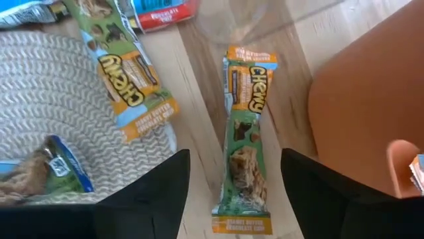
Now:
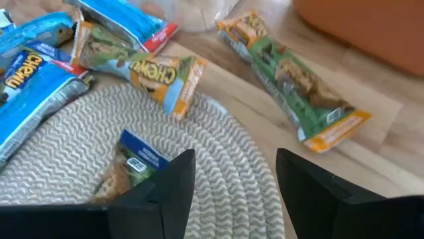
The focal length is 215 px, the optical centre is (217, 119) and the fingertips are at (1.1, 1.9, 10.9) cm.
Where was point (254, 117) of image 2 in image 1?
[197, 163]
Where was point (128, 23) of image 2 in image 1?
out of view
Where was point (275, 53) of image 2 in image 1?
[248, 136]
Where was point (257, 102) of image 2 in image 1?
[208, 155]
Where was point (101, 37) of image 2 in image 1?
out of view
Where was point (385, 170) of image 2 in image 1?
out of view
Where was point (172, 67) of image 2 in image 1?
[142, 93]
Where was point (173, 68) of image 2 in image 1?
[143, 95]
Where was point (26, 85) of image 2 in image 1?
out of view
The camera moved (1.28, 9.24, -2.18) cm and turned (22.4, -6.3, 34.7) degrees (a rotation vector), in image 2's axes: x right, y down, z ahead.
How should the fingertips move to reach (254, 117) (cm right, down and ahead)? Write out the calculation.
Match in image 1: (197, 163)
Lens distortion: small
Without the rotation = (197, 163) rotated by (-22.4, 6.3, -34.7) degrees = (280, 255)
Shift in y = 255 - 117 = 138 px
Pixels from centre = 255 - 119 = 136 px
Depth = (focal length * move down - pixels from centre * move ahead) / shift = (215 * 9.24 - 136 * (-2.18)) / 138 = (1986.6 - (-296.48)) / 138 = 2283.08 / 138 = 16.5 cm
Right of the camera = (x - centre x) * depth / focal length = (254 - 217) * 16.5 / 215 = 2.8 cm
Down from the camera = (y - centre y) * depth / focal length = (117 - 119) * 16.5 / 215 = -0.2 cm
From the fingertips = (right, down, depth) - fingertips = (2.8, -0.2, 16.5) - (1.1, 1.9, 10.9) = (1.7, -2.1, 5.6) cm
Between the fingers? no
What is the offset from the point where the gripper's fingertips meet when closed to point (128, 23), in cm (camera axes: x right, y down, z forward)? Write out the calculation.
Match in image 1: out of view, so can't triangulate
Depth ≈ 19.1 cm
Right of the camera = (x - centre x) * depth / focal length = (128 - 217) * 19.1 / 215 = -7.9 cm
Down from the camera = (y - centre y) * depth / focal length = (23 - 119) * 19.1 / 215 = -8.5 cm
From the fingertips = (right, down, depth) - fingertips = (-7.9, -8.5, 19.1) - (1.1, 1.9, 10.9) = (-9.0, -10.4, 8.2) cm
Between the fingers? no
